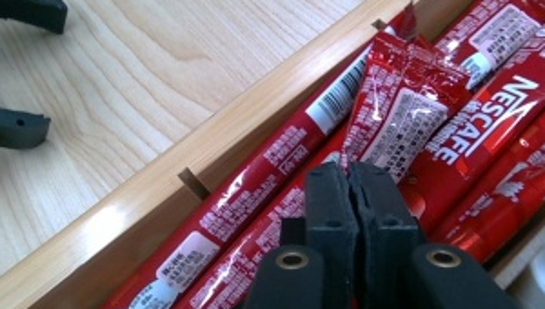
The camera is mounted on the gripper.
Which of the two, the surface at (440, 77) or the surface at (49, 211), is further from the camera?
the surface at (49, 211)
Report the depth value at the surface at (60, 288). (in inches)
3.9 inches
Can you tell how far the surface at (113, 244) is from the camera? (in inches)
3.9 inches
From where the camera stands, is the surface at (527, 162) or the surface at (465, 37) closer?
the surface at (527, 162)
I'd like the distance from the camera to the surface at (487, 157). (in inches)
4.4 inches
